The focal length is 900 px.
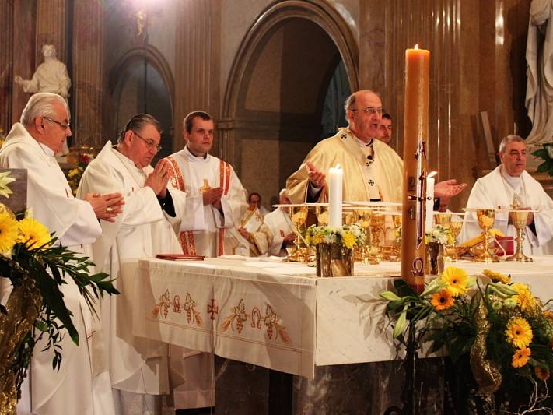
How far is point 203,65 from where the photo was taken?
13.0 m

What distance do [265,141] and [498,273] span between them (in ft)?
31.4

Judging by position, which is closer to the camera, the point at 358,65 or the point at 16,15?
the point at 358,65

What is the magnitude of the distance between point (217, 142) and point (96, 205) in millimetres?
8409

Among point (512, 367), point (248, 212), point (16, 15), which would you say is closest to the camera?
point (512, 367)

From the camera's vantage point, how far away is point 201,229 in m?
5.89

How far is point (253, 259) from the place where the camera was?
4109mm

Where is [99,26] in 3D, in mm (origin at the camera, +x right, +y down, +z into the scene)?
(-3006, -3059, 15223)

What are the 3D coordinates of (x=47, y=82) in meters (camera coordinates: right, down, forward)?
(-3.63, -1.98, 14.20)

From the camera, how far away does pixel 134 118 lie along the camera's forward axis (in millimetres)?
4995

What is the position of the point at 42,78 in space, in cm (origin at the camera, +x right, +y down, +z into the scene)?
(-371, -204, 1422)

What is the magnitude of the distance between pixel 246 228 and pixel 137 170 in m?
1.40

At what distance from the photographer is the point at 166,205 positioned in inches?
200

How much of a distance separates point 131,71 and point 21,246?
1509 cm

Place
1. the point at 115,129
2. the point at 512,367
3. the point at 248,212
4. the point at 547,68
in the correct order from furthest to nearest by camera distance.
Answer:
the point at 115,129, the point at 547,68, the point at 248,212, the point at 512,367

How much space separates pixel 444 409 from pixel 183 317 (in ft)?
3.68

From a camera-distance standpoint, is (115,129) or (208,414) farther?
(115,129)

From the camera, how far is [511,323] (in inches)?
122

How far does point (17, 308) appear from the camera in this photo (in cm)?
269

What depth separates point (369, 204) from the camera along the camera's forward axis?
389 cm

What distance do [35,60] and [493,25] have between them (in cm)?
899

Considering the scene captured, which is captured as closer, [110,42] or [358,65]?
[358,65]

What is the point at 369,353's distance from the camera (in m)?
3.10
